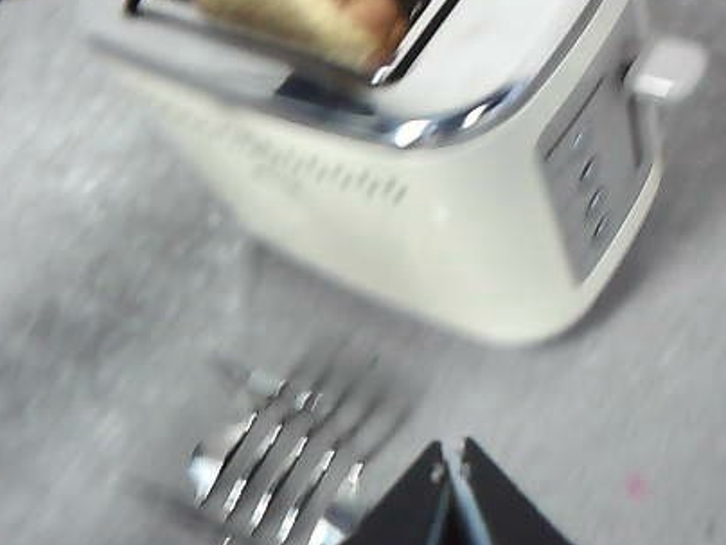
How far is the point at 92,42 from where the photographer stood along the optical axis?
1.278ft

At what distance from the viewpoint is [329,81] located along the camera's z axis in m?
0.31

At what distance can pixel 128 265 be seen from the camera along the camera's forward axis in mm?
568

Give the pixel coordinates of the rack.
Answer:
(281,461)

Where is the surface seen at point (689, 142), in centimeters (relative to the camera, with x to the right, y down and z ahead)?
(18.7, -7.5, 45.4)

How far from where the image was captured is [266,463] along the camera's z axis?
1.469 ft

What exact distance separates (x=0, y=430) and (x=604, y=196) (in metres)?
0.40

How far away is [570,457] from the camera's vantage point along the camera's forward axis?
15.13 inches

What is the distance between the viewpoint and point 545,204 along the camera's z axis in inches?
12.80

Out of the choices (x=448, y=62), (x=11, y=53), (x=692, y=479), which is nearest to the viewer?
(x=448, y=62)

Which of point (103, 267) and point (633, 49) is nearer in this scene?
point (633, 49)

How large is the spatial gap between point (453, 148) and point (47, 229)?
1.376 ft

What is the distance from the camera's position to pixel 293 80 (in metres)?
0.32

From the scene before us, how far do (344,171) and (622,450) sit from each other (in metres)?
0.19

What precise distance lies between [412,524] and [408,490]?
0.033 ft

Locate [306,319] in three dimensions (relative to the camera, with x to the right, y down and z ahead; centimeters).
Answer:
(-3.4, 2.8, 49.0)

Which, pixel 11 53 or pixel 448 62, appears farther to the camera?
pixel 11 53

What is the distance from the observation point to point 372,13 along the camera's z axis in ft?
1.02
